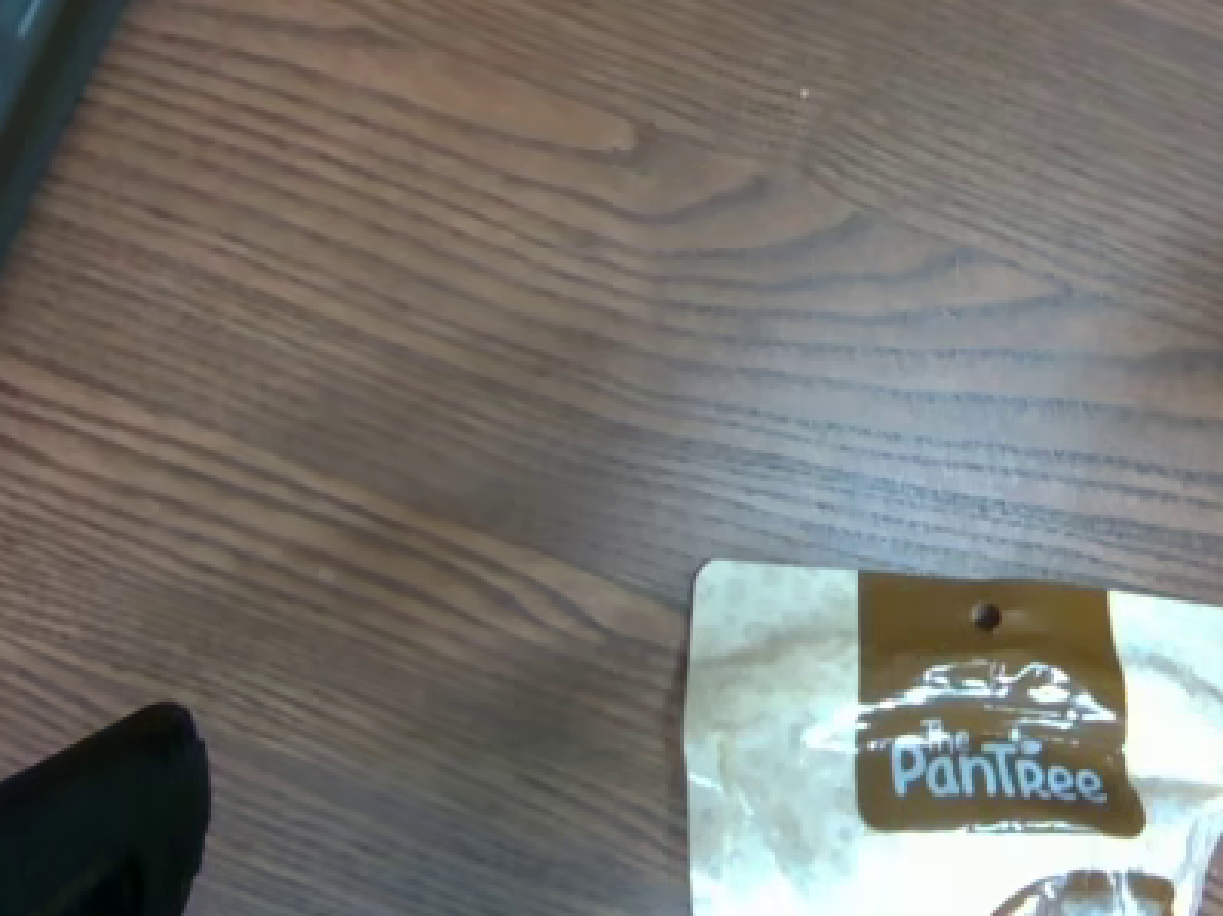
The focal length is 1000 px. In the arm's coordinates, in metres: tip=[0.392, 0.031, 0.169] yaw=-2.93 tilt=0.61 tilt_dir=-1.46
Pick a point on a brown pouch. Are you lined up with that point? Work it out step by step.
Brown pouch: pixel (973, 745)
Spot straight below the gripper: (661, 629)
Offset right in the image ≈ 0.077 m
Offset up in the image ≈ -0.026 m
Image right, in the arm's axes = (cos(yaw), sin(yaw)) = (cos(-2.93), sin(-2.93)) = (-0.978, -0.210)
Image up, in the arm's axes = (-sin(yaw), cos(yaw)) = (0.210, -0.978)
Move = offset right × image right + offset up × image up = 0.077 × (-0.978, -0.210) + (-0.026) × (0.210, -0.978) = (-0.081, 0.009) m
New position = tip + move = (0.392, 0.031) + (-0.081, 0.009) = (0.311, 0.040) m
Length of the move = √((-0.081)² + 0.009²) = 0.081 m
Lined up (within 0.02 m)? 0.081 ≥ 0.02, so no
